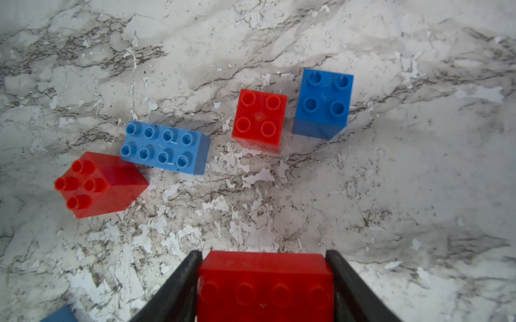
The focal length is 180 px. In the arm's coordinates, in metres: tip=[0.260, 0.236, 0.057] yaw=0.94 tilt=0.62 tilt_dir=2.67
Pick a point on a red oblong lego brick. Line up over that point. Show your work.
Red oblong lego brick: pixel (265, 282)
Spot straight below the gripper: (260, 263)
Gap right in the image ≈ 0.005 m
Gap up in the image ≈ 0.005 m, ignoring height (the point only appears below the landing spot because of the viewpoint)
Image right, in the arm's axes = (cos(yaw), sin(yaw)) = (cos(0.94), sin(0.94)) = (0.590, 0.808)
Image up, in the arm's axes = (-sin(yaw), cos(yaw)) = (-0.808, 0.590)
Move = gap right × image right + gap up × image up = 0.005 × (0.590, 0.808) + 0.005 × (-0.808, 0.590) = (-0.001, 0.007) m
Goal = tip + move = (0.260, 0.236) + (-0.001, 0.007) = (0.259, 0.243) m
Distance to move = √((-0.001)² + 0.007²) = 0.007 m
Already lined up (within 0.02 m)? 0.007 < 0.02, so yes
